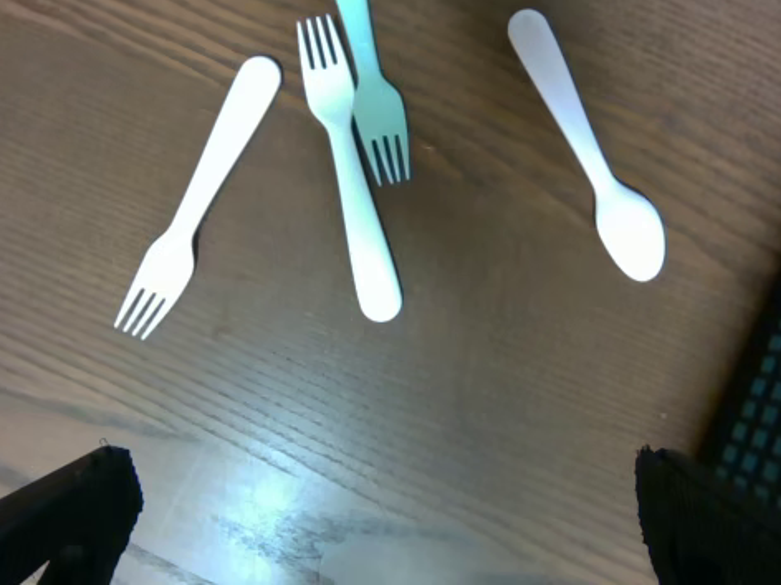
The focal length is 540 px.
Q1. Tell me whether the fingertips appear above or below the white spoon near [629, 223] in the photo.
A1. The fingertips appear below the white spoon near [629, 223] in the photo.

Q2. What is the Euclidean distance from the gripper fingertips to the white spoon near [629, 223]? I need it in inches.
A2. Something like 9.6 in.

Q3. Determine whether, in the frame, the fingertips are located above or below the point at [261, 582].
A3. The fingertips appear above the point at [261, 582] in the frame.

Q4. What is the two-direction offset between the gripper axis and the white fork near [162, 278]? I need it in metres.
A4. You'd move 0.115 m left and 0.048 m down.

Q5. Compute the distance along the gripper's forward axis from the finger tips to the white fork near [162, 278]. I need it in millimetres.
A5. 186 mm forward.

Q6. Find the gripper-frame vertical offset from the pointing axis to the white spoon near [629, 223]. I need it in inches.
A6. Go 0.9 in down.

